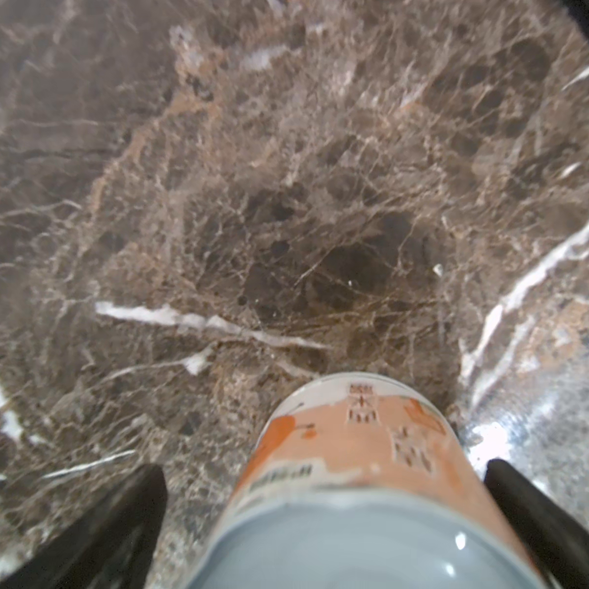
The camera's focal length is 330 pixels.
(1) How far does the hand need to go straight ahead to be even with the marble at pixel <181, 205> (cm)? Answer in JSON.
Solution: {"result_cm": 5.5}
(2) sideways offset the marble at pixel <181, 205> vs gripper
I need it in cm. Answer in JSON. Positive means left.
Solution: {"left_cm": 4.8}
